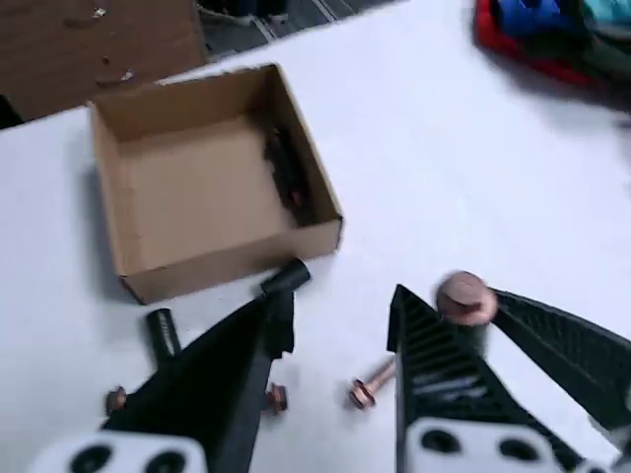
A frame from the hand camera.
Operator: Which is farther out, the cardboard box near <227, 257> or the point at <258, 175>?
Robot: Comparing how far the cardboard box near <227, 257> and the point at <258, 175> are from the camera, the farther is the point at <258, 175>.
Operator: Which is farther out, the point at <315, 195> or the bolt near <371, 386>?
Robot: Comparing how far the point at <315, 195> and the bolt near <371, 386> are from the camera, the farther is the point at <315, 195>.
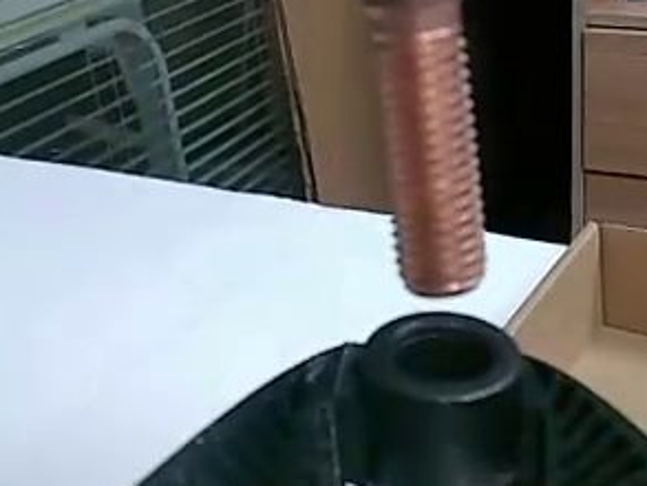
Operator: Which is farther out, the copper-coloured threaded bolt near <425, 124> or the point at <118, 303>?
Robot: Comparing how far the copper-coloured threaded bolt near <425, 124> and the point at <118, 303> are from the camera, the farther is the point at <118, 303>.
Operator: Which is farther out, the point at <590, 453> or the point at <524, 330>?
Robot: Comparing how far the point at <590, 453> and the point at <524, 330> are from the camera, the farther is the point at <524, 330>.
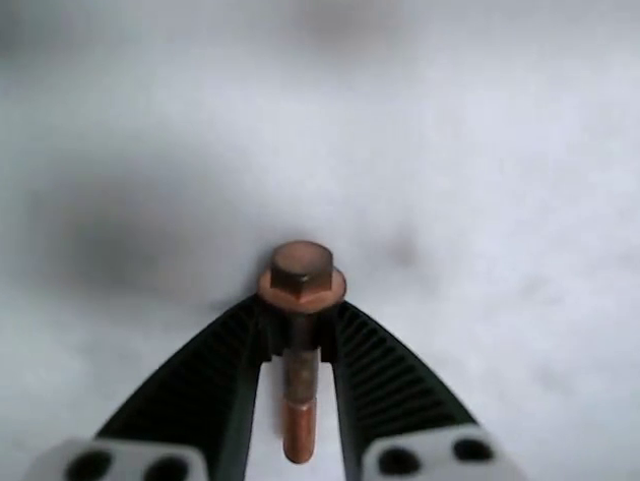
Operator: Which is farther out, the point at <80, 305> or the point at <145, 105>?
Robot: Comparing how far the point at <80, 305> and the point at <145, 105> are from the camera, the farther is the point at <80, 305>.
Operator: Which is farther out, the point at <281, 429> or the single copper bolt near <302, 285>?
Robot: Comparing how far the point at <281, 429> and the single copper bolt near <302, 285> are from the camera, the farther is the point at <281, 429>.
